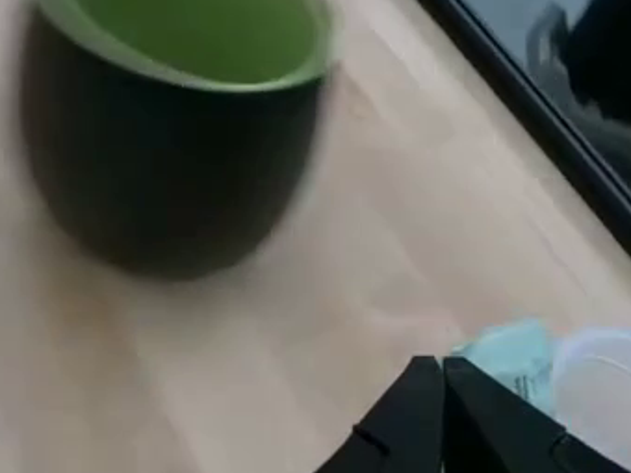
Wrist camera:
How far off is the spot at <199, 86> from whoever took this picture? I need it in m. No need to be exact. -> 0.16 m.
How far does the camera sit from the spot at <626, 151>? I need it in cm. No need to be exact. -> 206 cm.
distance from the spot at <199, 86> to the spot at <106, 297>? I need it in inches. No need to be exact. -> 4 in.
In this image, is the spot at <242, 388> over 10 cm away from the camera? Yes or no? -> Yes.
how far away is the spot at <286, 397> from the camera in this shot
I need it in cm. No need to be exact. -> 23 cm.
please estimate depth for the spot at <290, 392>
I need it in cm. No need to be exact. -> 23 cm.
